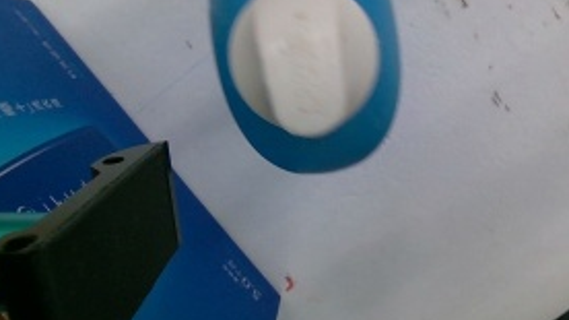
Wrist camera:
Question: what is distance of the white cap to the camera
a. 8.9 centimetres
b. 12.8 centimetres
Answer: a

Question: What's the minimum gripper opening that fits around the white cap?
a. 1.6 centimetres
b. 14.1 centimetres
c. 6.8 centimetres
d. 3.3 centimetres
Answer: d

